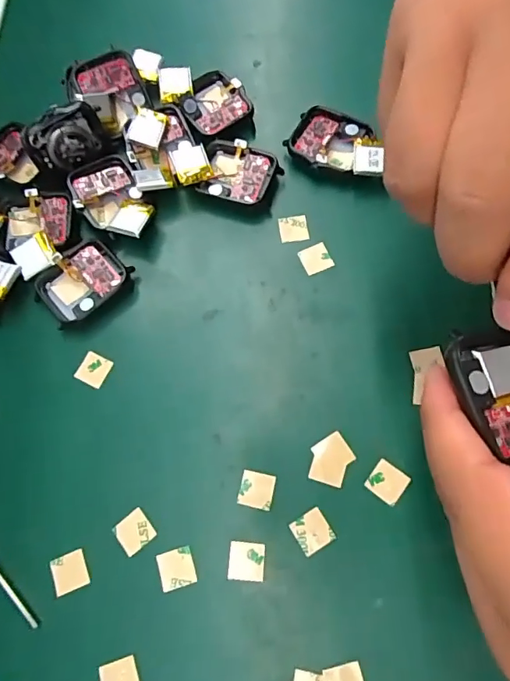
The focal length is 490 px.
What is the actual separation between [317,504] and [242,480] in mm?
35

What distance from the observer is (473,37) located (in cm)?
11.8

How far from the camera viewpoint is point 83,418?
242mm

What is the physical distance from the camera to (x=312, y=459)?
22.7 centimetres

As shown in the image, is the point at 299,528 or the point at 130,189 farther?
the point at 130,189

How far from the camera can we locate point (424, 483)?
0.721ft

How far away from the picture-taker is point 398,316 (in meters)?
0.25

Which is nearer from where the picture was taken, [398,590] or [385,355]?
[398,590]

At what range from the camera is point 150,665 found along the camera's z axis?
0.667ft

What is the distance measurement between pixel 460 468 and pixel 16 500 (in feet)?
0.65

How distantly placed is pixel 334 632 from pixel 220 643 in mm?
48

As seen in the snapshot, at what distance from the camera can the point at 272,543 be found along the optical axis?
21.6 cm

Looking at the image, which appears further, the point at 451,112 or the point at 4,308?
the point at 4,308

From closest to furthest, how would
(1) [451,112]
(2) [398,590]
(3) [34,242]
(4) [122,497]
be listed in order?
(1) [451,112]
(2) [398,590]
(4) [122,497]
(3) [34,242]

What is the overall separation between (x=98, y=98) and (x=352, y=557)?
27.4cm

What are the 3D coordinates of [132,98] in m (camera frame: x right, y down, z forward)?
(-0.071, -0.142, 0.287)

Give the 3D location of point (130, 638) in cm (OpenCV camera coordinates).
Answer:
(-5.3, 12.6, 20.7)

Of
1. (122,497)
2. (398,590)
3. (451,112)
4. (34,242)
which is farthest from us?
(34,242)

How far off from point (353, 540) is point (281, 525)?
0.106 ft

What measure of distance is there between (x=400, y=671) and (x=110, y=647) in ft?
0.39

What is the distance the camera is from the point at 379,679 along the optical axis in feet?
0.65

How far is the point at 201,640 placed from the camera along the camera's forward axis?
0.20 metres

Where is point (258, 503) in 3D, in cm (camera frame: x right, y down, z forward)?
(0.2, 7.4, 22.2)
